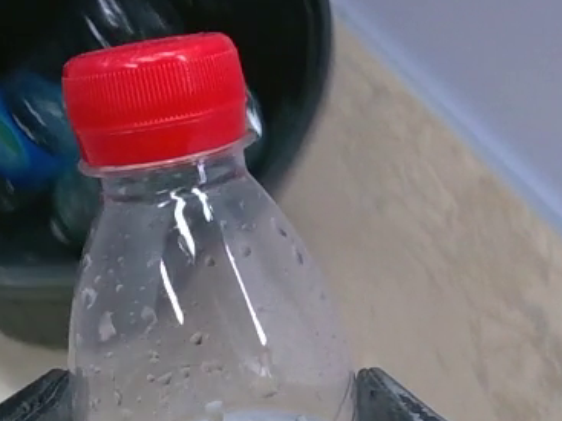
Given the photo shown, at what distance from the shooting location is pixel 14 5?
393mm

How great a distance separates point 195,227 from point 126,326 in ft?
0.073

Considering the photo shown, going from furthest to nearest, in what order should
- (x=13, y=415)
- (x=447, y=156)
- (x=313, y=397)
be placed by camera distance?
(x=447, y=156)
(x=313, y=397)
(x=13, y=415)

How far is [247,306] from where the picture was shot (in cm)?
12.0

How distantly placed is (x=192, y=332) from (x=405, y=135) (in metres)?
0.519

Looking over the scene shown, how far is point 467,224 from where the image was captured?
593mm

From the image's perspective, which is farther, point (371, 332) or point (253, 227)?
point (371, 332)

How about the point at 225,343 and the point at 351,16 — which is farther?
the point at 351,16

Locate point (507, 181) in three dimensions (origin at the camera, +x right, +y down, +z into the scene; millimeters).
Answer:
(208, -25, 621)

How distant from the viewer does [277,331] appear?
12.2cm

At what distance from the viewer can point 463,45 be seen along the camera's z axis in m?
0.587

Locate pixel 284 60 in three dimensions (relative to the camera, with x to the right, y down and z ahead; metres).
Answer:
(0.001, -0.069, 0.314)

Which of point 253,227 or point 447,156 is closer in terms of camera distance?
point 253,227

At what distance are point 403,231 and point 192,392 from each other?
47.3 cm

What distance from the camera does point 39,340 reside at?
45.0 centimetres

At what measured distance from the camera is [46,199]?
45.3 cm

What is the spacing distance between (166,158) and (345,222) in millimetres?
457

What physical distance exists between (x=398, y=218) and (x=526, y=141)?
0.445 feet

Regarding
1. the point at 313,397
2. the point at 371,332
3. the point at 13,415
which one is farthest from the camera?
the point at 371,332

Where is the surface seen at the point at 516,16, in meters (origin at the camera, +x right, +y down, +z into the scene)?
(0.183, -0.150, 0.535)

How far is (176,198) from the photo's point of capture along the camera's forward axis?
0.386ft

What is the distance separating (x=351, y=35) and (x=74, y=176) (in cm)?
33.2

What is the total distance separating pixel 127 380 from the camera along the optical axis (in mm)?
119
